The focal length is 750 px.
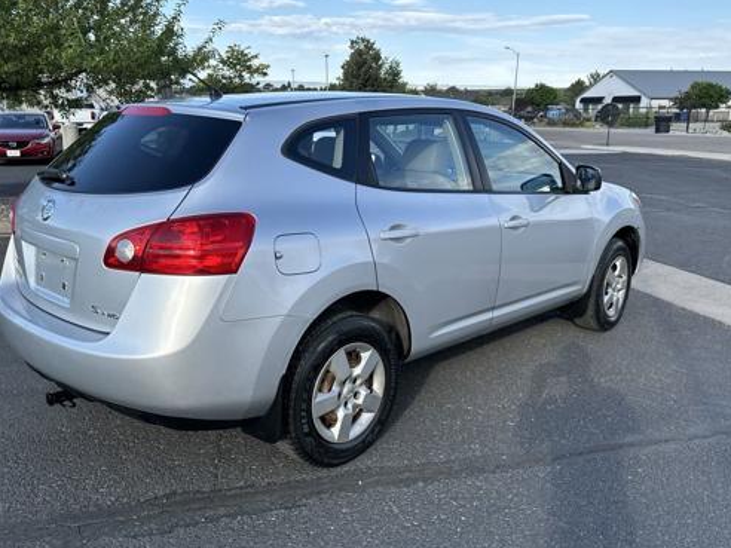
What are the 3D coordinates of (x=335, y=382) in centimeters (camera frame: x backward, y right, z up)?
(-352, -14, -51)

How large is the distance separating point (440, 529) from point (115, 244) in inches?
69.8

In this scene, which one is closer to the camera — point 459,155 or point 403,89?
point 459,155

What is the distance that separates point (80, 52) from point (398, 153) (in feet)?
22.4

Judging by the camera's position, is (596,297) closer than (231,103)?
No

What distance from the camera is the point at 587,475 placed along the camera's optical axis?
3532 millimetres

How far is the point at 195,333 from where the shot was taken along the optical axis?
2963 millimetres

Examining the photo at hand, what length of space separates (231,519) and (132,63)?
8112 millimetres

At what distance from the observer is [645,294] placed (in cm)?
692

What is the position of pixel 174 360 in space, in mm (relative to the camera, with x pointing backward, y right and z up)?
(-2962, -747, -337)

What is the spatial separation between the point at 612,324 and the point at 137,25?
8.03 metres

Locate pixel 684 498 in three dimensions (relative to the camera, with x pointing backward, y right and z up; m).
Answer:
(-3.36, 1.43, -1.01)

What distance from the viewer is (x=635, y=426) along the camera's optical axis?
13.4 ft

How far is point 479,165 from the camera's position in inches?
170

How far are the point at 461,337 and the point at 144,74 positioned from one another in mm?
8010

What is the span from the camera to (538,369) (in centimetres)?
492

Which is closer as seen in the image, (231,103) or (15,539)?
(15,539)

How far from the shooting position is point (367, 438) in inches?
147

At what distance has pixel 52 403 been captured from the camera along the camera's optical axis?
367 cm

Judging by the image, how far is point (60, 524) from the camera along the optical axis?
10.2 ft

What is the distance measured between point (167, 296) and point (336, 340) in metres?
0.81

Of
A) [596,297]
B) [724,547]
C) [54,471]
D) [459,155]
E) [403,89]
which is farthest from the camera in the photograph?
[403,89]

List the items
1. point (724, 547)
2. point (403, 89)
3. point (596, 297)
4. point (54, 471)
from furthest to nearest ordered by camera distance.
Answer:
point (403, 89)
point (596, 297)
point (54, 471)
point (724, 547)
